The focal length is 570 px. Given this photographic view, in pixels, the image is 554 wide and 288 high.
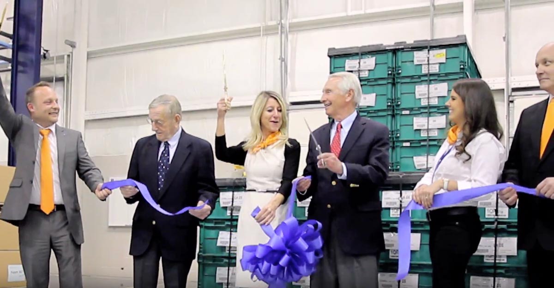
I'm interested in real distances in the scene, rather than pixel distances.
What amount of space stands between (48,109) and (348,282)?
193cm

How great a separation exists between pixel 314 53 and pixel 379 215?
3.22 meters

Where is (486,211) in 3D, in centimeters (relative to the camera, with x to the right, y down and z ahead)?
(124, 40, 339)

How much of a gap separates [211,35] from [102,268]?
3.03 meters

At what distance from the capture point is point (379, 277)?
351 cm

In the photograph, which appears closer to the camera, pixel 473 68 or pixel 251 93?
pixel 473 68

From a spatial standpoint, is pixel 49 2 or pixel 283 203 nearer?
pixel 283 203

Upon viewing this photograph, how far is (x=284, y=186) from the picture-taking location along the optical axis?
3031 millimetres

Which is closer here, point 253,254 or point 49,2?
point 253,254

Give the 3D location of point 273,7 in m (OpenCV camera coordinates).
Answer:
(-0.04, -1.45, 6.06)

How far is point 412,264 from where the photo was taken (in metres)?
3.47

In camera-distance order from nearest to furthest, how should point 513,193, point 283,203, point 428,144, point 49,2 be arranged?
point 513,193
point 283,203
point 428,144
point 49,2

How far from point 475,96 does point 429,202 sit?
1.80ft

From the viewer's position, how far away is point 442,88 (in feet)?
12.4

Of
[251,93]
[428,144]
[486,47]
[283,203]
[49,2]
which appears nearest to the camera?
[283,203]

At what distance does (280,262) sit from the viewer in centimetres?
268

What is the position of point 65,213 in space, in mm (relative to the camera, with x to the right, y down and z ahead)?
(-1183, 392, 3195)

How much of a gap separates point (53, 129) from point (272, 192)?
1.35 m

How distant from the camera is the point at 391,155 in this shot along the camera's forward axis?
3.88 m

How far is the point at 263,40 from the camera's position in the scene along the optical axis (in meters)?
6.08

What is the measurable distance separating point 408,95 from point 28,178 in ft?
7.99

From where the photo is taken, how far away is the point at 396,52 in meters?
3.93

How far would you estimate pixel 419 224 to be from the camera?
3492mm
